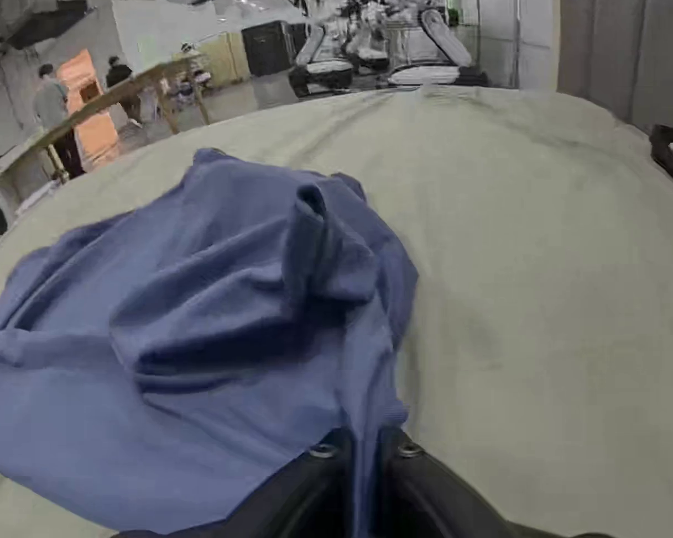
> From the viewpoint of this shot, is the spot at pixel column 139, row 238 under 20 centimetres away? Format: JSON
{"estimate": false}
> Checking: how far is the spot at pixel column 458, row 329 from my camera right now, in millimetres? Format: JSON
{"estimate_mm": 162}
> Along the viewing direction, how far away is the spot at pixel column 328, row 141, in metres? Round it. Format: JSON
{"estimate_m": 0.44}
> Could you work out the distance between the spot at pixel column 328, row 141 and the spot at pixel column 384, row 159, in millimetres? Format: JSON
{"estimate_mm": 126}
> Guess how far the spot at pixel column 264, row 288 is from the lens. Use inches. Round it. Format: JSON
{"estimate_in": 6}
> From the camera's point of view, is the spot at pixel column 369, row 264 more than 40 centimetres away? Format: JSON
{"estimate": false}
